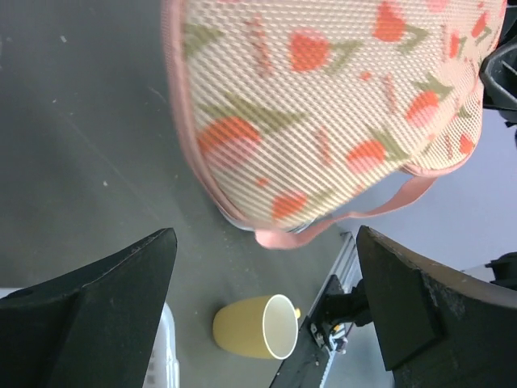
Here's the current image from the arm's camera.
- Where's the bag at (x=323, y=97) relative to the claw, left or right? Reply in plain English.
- To center on the bag at (x=323, y=97), the arm must translate right.
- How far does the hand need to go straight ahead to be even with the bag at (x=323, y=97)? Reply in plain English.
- The approach depth from the fingertips to the bag at (x=323, y=97) is about 0.05 metres.
